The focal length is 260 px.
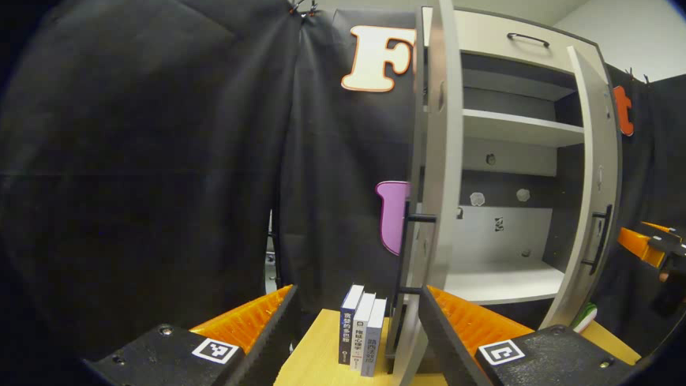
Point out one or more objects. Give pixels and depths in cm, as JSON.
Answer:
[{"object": "cabinet", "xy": [514, 128], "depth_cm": 46.9}]

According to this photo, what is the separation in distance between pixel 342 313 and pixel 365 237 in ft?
1.101

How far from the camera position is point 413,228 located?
1.457 ft

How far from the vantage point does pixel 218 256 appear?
531 mm

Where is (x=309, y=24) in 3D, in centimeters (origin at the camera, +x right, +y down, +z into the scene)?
(-15.5, -76.8, 80.0)

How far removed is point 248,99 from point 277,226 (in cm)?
46.3

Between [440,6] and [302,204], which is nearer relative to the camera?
[440,6]

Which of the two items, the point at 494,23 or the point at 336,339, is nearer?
the point at 494,23

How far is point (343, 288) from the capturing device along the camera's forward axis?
0.864 metres

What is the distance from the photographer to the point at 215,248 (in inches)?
20.46

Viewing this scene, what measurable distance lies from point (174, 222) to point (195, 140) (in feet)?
0.619

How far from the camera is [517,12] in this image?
1149 millimetres

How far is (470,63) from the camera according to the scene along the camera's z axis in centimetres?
45.6

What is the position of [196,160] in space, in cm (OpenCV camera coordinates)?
(-30.1, -7.0, 45.2)

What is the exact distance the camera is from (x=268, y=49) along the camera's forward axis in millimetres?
609

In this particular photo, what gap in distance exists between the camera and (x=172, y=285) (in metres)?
0.400

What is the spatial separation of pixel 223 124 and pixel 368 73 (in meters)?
0.516

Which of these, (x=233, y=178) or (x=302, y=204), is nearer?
(x=233, y=178)
